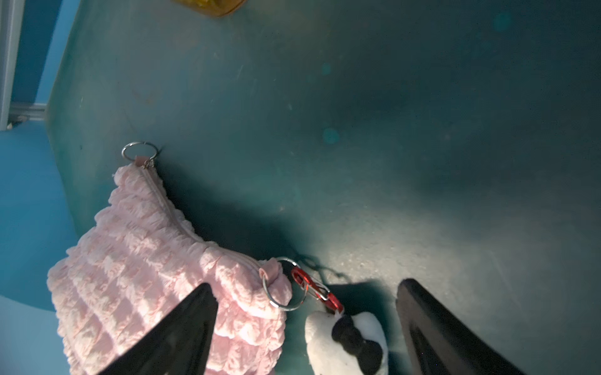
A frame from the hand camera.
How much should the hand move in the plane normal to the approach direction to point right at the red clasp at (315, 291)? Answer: right: 0.012 m, down: 0.067 m
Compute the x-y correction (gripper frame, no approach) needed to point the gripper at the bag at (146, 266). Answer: left: 0.145 m, down: 0.068 m
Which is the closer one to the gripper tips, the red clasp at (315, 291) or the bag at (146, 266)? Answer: red clasp
